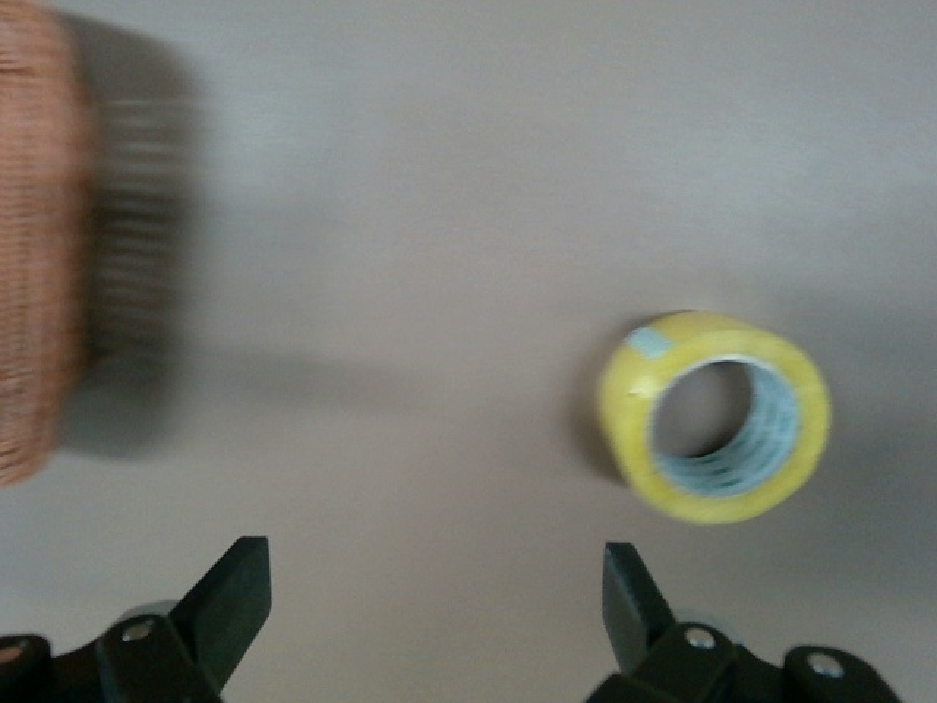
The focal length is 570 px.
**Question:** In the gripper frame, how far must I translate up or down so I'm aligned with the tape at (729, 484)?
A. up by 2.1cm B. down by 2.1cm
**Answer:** B

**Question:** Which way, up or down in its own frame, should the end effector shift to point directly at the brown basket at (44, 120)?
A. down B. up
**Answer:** B

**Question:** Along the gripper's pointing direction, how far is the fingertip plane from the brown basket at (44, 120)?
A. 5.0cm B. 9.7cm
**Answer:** B

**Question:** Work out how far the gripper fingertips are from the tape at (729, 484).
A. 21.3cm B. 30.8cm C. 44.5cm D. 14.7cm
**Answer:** A

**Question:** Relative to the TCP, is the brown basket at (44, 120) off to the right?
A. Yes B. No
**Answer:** B

